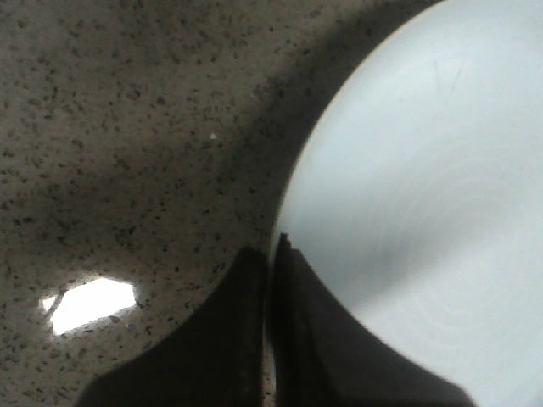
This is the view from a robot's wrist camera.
> Is it the surface at x=374, y=366 or the surface at x=335, y=253 that's closer to the camera?
The surface at x=374, y=366.
> The surface at x=60, y=79 — depth?
13.9 centimeters.
> Checking: how far is the surface at x=253, y=201 from my camera right now?
15.5 centimeters.
> Tell me the distance from the camera to the surface at x=422, y=22.
13.9 centimeters.
> What distance is there between the surface at x=60, y=79 and the surface at x=335, y=253?
11.1 centimeters.
> How far into the scene is the surface at x=109, y=26, counting from the camera?
14.1 centimeters.
> The surface at x=109, y=26 and the surface at x=448, y=97: distance?
12.0 centimeters.
> Give me the depth of the surface at x=448, y=97.
15.0 centimeters.
